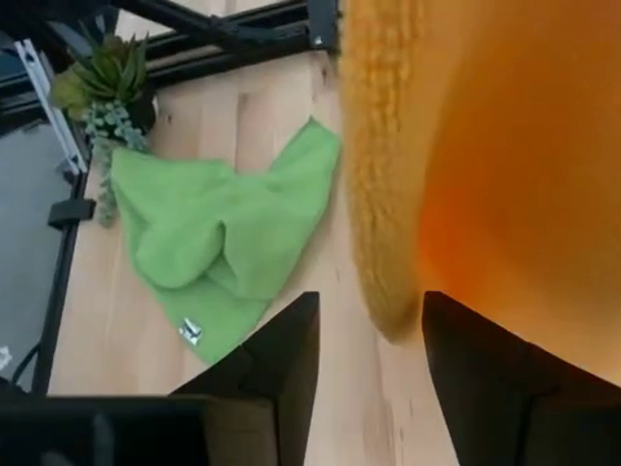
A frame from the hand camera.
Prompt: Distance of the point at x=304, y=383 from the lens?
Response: around 3.2in

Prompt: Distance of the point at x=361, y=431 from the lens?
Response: around 13.1in

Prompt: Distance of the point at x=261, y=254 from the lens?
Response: around 14.5in

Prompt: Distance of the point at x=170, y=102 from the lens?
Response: around 21.3in

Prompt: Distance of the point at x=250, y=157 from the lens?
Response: around 18.6in

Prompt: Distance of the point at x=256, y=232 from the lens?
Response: around 14.3in

